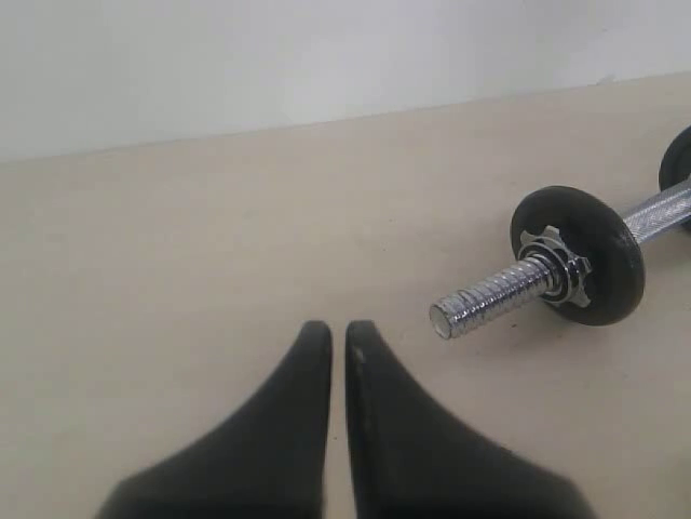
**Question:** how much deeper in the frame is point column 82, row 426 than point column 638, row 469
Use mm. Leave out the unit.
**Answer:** 61

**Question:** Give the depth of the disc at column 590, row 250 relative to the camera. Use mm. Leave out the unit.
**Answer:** 290

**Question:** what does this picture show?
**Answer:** a dumbbell with black weight plates and a metal bar lies on a pale, flat surface, with a dark two-fingered gripper in front.

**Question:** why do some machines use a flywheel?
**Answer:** a flywheel stores spinning energy and helps keep the machine's speed steady.

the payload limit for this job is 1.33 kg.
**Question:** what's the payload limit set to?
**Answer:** 1.33 kg

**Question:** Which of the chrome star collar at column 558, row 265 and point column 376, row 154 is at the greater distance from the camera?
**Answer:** point column 376, row 154

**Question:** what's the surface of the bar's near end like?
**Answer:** ridged with screw threads

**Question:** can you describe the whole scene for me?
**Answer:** a dumbbell rests on a plain beige surface at the right, partly cut off by the edge of the photo. two dark gripper fingers reach in from the bottom, and a pale wall runs along the back. the left side of the surface is empty.

